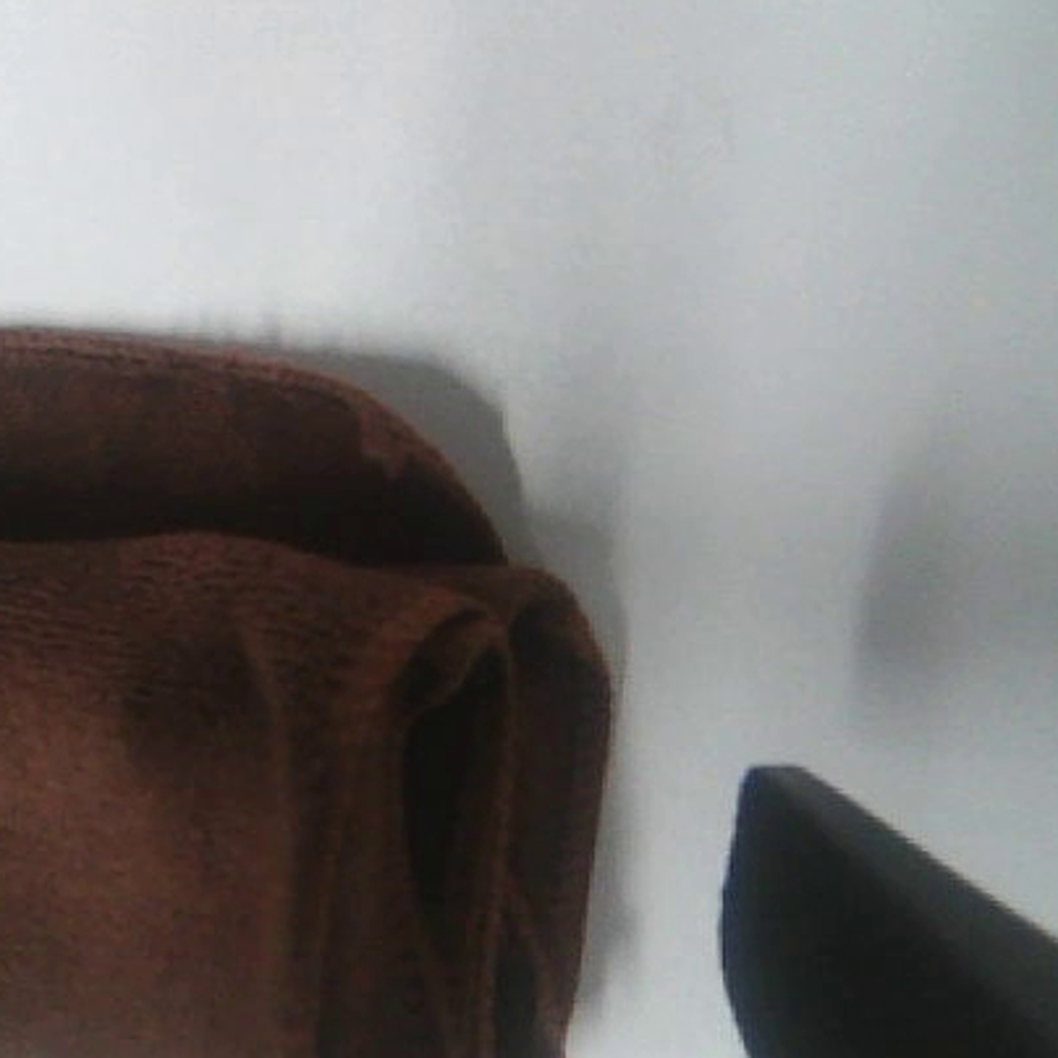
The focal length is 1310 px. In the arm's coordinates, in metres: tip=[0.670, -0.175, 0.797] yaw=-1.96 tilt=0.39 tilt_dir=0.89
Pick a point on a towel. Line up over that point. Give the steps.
Towel: pixel (163, 598)
Going straight down, the gripper lands at: (385, 814)
Error right in the picture: about -0.028 m
Error up in the picture: about 0.016 m
Picture right, in the arm's axes = (cos(yaw), sin(yaw)) = (cos(-1.96), sin(-1.96)) = (-0.379, -0.925)
Picture up, in the arm's axes = (-sin(yaw), cos(yaw)) = (0.925, -0.379)
Move = error right * picture right + error up * picture up = -0.028 * (-0.379, -0.925) + 0.016 * (0.925, -0.379) = (0.025, 0.020) m
Target = tip + move = (0.670, -0.175) + (0.025, 0.020) = (0.695, -0.155) m
Length of the move = sqrt(0.025^2 + 0.020^2) = 0.032 m
Lined up already (within 0.02 m)? 0.032 >= 0.02, so no
